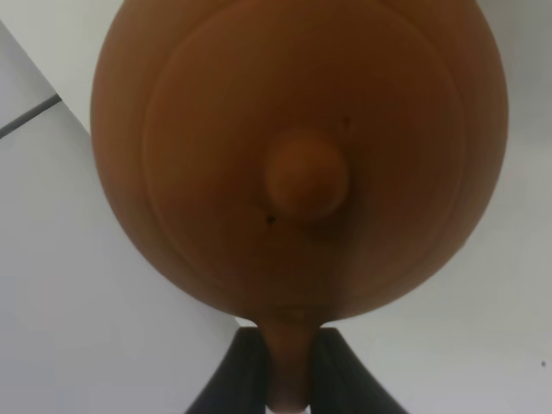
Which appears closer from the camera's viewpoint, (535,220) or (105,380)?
(535,220)

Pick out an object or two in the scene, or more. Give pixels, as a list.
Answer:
- brown teapot (302, 164)

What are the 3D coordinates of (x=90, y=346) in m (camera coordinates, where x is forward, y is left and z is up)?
(0.349, 0.122, -0.093)

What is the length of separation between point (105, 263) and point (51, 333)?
5.5 centimetres

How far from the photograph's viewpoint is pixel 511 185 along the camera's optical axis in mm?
212

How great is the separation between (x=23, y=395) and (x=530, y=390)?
304 millimetres

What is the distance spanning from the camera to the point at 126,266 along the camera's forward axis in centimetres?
34.8

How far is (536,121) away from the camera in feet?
0.610

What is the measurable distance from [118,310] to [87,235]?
0.178 feet

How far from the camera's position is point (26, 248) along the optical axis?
328 mm

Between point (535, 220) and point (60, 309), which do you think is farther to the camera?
point (60, 309)

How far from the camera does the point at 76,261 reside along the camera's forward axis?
33.9cm

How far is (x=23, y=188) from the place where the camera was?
0.321 meters

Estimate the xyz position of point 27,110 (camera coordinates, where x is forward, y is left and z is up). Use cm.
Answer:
(31.6, 14.8, 5.6)

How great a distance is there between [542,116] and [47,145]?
0.269 meters

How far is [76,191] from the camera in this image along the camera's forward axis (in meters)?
0.331

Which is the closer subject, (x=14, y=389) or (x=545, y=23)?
(x=545, y=23)

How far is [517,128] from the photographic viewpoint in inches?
7.59
